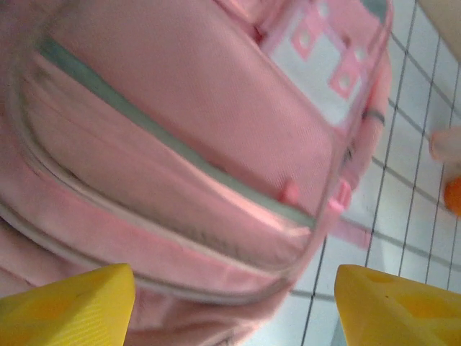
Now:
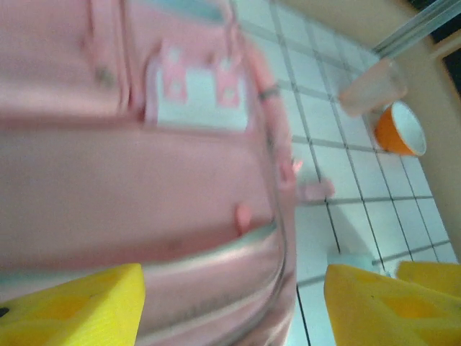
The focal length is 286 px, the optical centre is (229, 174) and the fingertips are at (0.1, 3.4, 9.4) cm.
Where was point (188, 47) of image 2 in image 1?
[337, 14]
